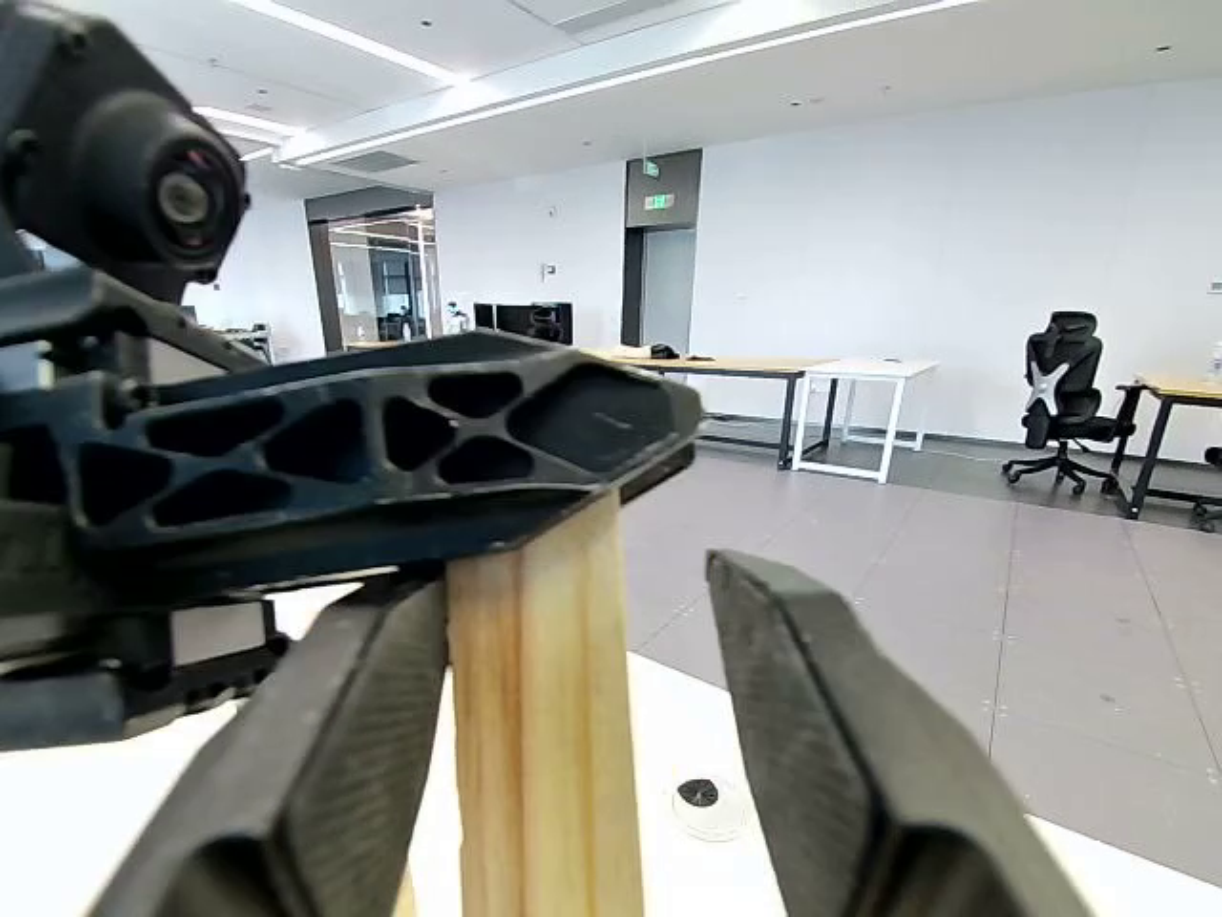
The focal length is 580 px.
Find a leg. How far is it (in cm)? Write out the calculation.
Location: (537, 610)
Opposite edges: (455, 714), (626, 705)
Size in the image = sqrt((626 - 455)**2 + (714 - 705)**2) = 171 px
Physical size ~ 2.9 cm
Depth = focal length * physical size / size in the image = 580 * 2.9 / 171 = 9.8 cm
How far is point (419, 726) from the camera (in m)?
0.078
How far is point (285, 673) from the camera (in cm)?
6.5
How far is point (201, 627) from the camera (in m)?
0.109
